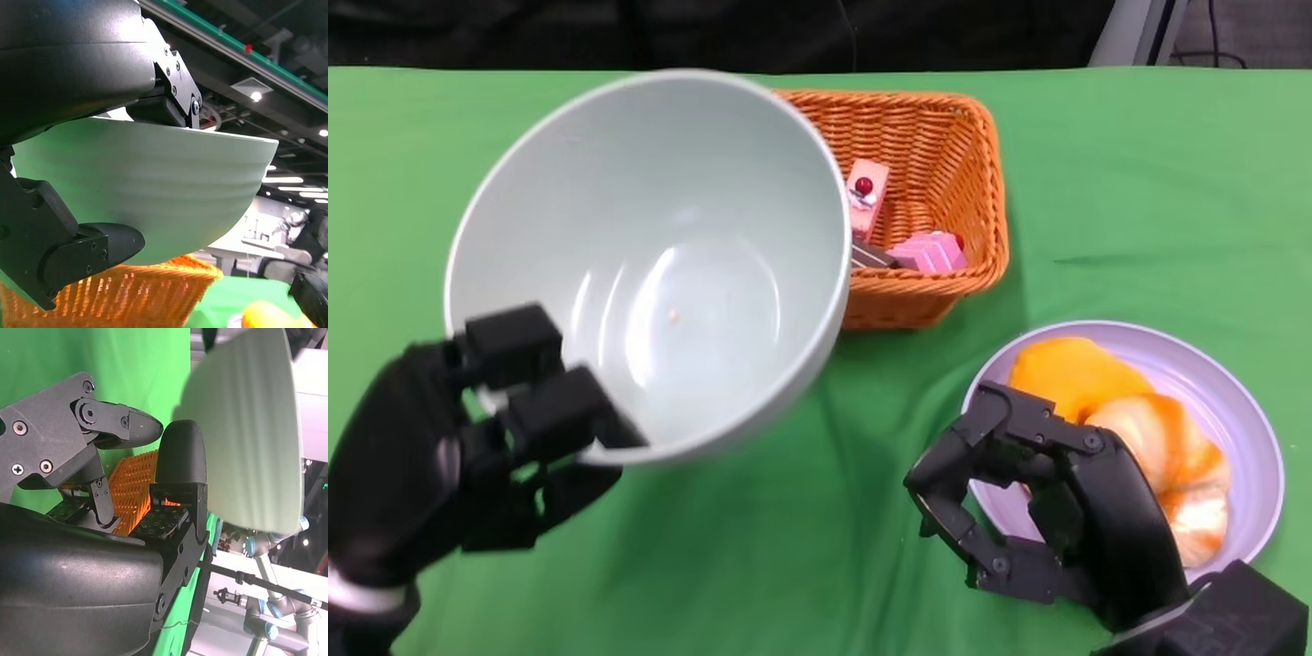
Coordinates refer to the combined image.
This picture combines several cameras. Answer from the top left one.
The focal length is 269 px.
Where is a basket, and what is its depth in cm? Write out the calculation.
Location: (116, 295)
Endpoints: (2, 317), (207, 288)
Size in pixels = √((207 − 2)² + (317 − 288)²) = 207 px
Physical size ≈ 23.7 cm
Depth = focal length × physical size ÷ size in pixels = 269 × 23.7 ÷ 207 = 30.8 cm
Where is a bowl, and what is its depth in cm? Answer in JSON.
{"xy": [164, 184], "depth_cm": 11.2}
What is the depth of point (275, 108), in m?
4.201
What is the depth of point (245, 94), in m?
4.099
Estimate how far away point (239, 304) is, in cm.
51.8
